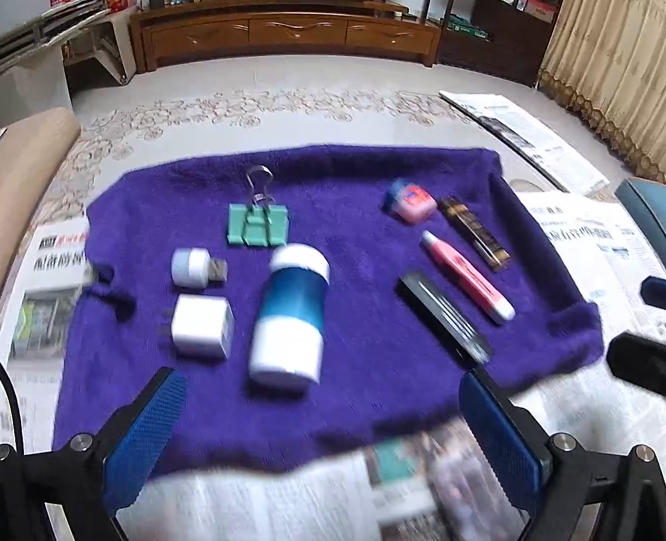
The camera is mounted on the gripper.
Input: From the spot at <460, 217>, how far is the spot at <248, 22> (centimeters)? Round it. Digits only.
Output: 186
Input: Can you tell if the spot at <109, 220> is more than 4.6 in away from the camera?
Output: yes
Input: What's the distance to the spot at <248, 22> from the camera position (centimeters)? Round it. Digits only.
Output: 143
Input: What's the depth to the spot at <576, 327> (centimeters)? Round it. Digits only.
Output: 19
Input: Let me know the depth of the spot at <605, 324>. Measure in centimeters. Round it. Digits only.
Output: 23
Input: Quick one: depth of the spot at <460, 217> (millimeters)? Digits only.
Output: 265
